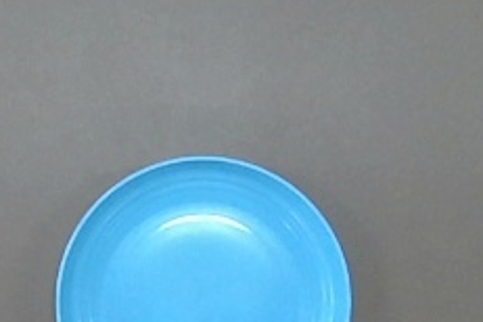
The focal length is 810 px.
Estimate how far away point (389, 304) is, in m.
0.567
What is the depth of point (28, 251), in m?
0.566
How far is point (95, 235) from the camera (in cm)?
54.5
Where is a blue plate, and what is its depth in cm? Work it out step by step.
Position in the image: (203, 283)
Opposite edges: (57, 303), (350, 303)
Size in pixels = 350 − 57 = 293 px
True size ≈ 19.6 cm
Depth = focal length × true size / size in pixels = 810 × 19.6 / 293 = 54.2 cm
